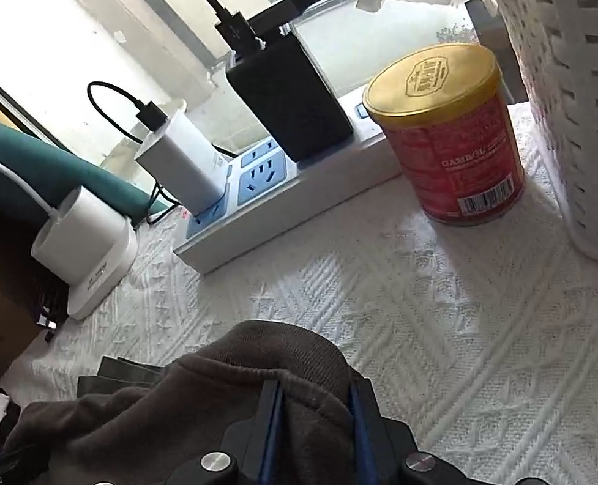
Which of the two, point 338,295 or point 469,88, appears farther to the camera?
point 338,295

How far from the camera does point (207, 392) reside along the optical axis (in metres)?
0.126

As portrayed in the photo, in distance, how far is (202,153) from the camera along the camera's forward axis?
0.229m

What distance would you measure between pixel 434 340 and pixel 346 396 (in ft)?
0.148

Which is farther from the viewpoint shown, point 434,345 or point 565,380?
point 434,345

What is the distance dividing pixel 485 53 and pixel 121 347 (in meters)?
0.284

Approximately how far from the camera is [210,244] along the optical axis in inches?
8.76

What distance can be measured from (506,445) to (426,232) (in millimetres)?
99

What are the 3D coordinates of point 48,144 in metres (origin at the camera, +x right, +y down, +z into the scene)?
(-0.239, -0.102, 0.296)

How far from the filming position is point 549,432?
0.086 metres

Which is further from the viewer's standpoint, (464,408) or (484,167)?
(484,167)

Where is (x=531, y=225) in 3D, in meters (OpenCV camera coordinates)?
(0.095, -0.010, 0.134)

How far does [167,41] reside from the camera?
61.56 inches

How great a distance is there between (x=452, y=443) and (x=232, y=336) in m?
0.088

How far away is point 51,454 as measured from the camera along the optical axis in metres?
0.168

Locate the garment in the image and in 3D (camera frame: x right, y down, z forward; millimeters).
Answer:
[210,399], at (-32, 56, 125)

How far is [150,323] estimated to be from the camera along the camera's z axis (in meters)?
0.247

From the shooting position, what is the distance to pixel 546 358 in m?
0.101
